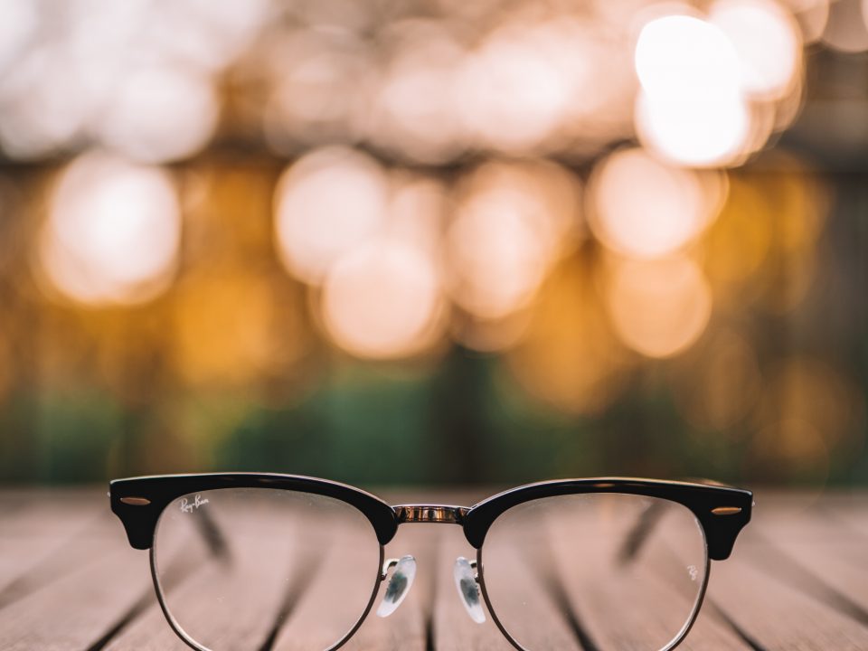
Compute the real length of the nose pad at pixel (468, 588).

0.6 inches

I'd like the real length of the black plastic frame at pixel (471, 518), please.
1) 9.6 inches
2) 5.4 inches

2)

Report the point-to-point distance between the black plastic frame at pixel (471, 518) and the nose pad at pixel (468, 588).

0.6 inches

